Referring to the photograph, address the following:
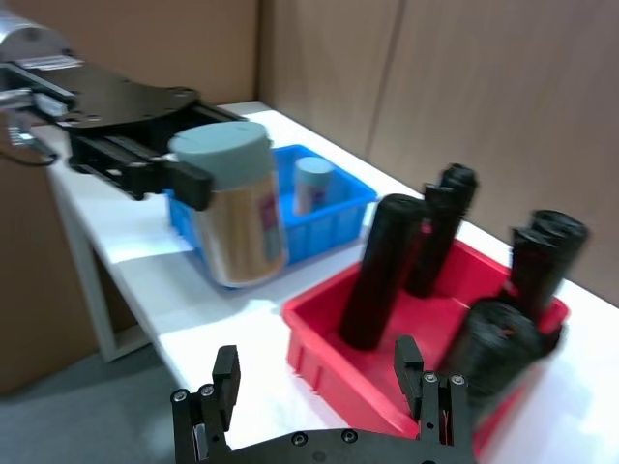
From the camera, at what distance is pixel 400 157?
2.272 feet

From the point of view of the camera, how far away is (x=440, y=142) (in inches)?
24.52

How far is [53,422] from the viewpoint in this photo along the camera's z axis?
0.887 metres

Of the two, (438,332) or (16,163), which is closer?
(438,332)

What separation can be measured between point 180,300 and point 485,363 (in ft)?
1.009

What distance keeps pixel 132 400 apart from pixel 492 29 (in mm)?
1072

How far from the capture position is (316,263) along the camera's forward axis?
0.487 meters

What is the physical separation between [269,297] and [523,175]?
15.74 inches

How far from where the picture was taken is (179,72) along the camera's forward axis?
0.798 metres

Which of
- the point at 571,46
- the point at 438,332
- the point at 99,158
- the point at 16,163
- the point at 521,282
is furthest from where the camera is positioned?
the point at 16,163

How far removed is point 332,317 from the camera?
1.266 feet

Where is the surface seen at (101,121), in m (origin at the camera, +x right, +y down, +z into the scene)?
(-0.099, -0.053, 0.181)

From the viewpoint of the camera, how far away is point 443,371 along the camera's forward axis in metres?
0.237

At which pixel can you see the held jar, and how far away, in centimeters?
(237, 207), 18.6 centimeters

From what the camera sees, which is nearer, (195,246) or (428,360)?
(428,360)

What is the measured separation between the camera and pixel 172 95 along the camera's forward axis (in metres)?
0.225

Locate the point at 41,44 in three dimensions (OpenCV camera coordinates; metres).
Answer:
(-0.156, -0.110, 0.222)

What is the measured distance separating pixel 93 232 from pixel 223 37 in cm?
55.2
